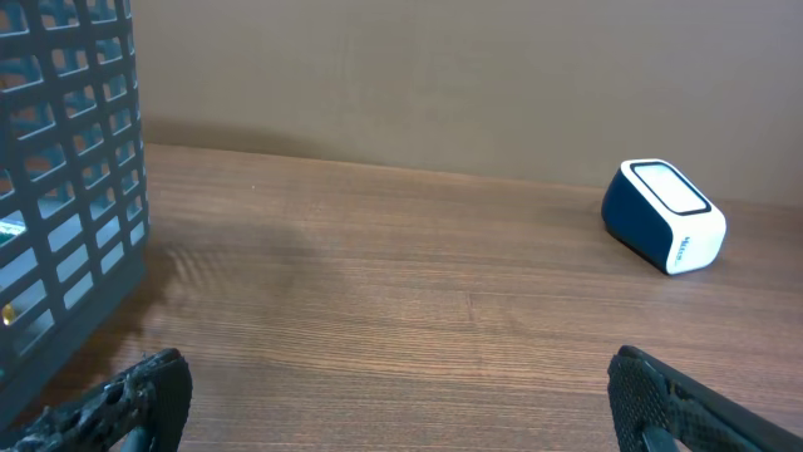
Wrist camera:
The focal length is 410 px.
The basket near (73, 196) lies to the gripper's left.
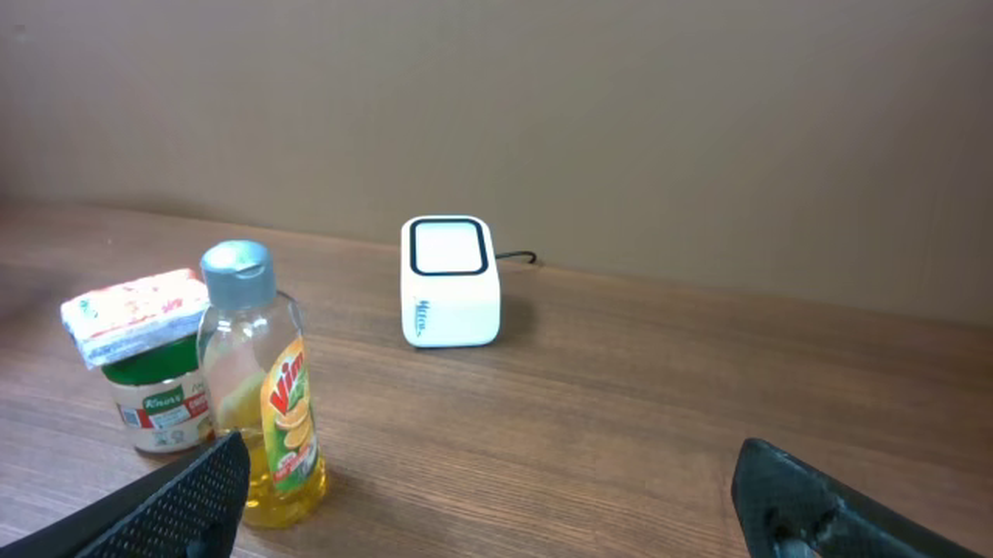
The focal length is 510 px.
The jar lies to the gripper's left.
